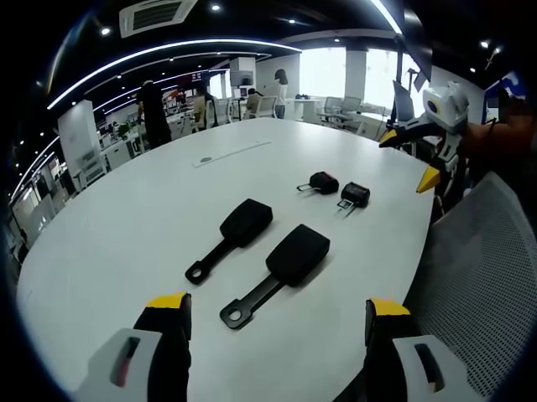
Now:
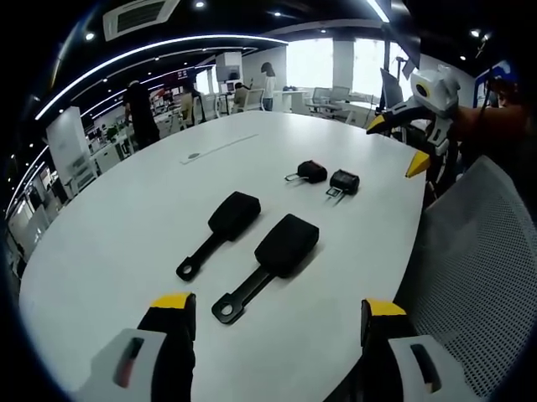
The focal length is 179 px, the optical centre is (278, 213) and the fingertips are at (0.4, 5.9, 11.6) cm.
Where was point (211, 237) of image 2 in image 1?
[221, 242]
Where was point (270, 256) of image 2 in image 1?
[281, 265]
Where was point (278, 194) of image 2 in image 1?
[290, 204]
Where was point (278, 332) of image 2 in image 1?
[285, 339]
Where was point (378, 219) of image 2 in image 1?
[387, 233]
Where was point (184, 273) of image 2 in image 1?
[193, 276]
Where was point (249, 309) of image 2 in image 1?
[258, 315]
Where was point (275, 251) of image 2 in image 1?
[286, 261]
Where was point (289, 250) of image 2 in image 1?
[300, 260]
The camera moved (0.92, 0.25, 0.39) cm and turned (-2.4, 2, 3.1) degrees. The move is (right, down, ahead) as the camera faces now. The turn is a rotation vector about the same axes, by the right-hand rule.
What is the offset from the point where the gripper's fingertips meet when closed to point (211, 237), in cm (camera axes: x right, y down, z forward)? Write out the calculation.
Match in image 1: (221, 242)
Lens distortion: small
Without the rotation = (221, 242) rotated by (2.4, -2, -3.1) degrees = (216, 238)
Disparity in x = 216 - 211 = 5 px, too small to triangulate
Depth ≈ 25.3 cm
Right of the camera ≈ -10.2 cm
Down from the camera ≈ 3.5 cm
Offset = (right, down, depth) - fingertips = (-10.2, 3.5, 25.3) - (0.4, 5.9, 11.6) = (-10.6, -2.4, 13.7) cm
Would the fingertips close on that exact spot? no
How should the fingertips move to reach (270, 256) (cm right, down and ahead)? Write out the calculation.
Match in image 1: (281, 265)
Lens distortion: small
Without the rotation = (281, 265) rotated by (2.4, -2, -3.1) degrees = (277, 257)
Disparity in x = 277 - 270 = 7 px, too small to triangulate
Depth ≈ 20.7 cm
Right of the camera = (x - centre x) × depth / focal length = (270 - 278) × 20.7 / 179 = -0.9 cm
Down from the camera = (y - centre y) × depth / focal length = (256 - 213) × 20.7 / 179 = 5.0 cm
Offset = (right, down, depth) - fingertips = (-0.9, 5.0, 20.7) - (0.4, 5.9, 11.6) = (-1.3, -0.9, 9.1) cm
Would the fingertips close on that exact spot? no
